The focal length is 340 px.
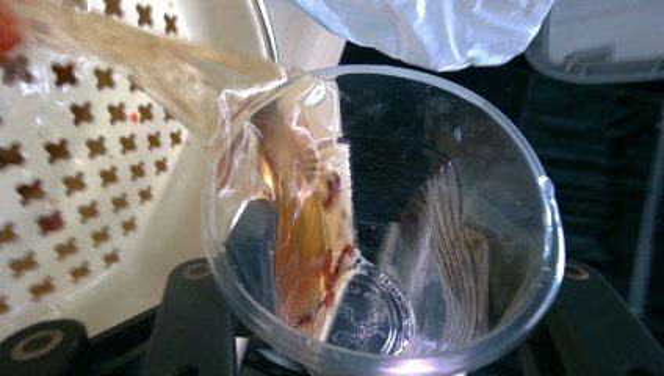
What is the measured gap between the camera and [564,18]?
11.30 inches

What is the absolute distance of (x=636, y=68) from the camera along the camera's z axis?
9.30 inches

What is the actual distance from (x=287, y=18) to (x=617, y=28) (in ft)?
1.027

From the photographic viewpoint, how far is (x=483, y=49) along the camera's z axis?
0.243m

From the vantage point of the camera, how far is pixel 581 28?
0.276 metres

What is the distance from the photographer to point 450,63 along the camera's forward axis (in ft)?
0.831

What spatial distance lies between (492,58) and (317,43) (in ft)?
0.952

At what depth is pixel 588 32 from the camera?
0.889 feet

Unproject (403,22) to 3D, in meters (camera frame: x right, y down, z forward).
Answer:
(0.047, -0.109, 0.223)

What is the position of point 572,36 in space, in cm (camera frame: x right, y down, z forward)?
(19.9, -12.4, 27.8)

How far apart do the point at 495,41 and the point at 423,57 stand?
4.9 cm

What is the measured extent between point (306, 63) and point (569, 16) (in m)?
0.307

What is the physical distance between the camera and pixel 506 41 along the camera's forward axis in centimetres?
23.3

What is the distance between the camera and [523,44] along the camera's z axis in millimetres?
244
